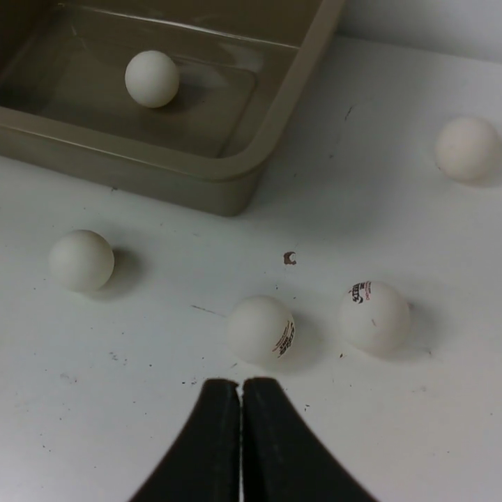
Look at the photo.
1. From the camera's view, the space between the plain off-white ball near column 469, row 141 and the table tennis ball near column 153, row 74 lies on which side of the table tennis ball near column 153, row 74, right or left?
Right.
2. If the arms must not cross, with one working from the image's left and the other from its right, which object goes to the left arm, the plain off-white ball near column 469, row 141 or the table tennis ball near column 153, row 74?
The table tennis ball.
